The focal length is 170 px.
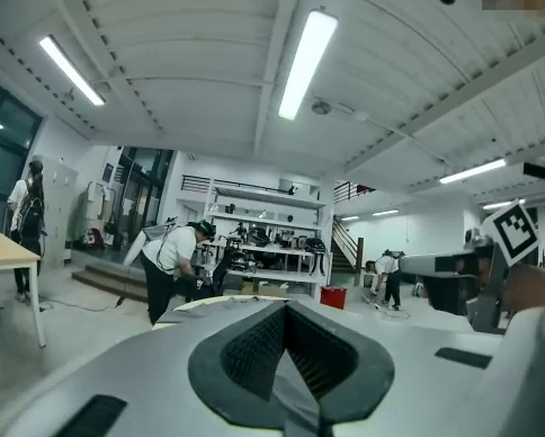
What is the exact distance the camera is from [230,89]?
1702 millimetres

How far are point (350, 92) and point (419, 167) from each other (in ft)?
7.031

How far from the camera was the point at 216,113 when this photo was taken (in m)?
2.152

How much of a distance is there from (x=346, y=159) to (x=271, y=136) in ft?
4.611

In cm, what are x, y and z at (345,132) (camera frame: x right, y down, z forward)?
(102.0, -123.2, 214.5)

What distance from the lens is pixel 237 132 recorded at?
2585 millimetres

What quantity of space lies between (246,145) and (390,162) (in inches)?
103.83

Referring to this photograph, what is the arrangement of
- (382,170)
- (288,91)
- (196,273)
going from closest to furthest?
(288,91), (196,273), (382,170)

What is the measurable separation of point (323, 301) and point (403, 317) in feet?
5.281

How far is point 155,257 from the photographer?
5.277ft

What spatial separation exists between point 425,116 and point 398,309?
321.4cm

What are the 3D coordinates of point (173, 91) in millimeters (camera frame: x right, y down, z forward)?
(-1285, -1625, 1735)

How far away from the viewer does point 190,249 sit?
5.783 ft

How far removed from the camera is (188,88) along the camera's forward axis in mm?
1693

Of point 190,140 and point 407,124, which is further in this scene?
point 190,140

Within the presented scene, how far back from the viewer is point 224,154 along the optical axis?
2.955m

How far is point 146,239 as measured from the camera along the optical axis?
1679mm

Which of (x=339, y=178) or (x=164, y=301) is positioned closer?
(x=164, y=301)

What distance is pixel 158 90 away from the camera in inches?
66.53

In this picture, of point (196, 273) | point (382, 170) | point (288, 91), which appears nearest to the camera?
point (288, 91)

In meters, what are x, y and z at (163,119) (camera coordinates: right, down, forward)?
(-1.809, -1.621, 2.338)

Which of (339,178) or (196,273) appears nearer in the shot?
(196,273)

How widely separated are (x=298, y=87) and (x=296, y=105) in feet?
0.762
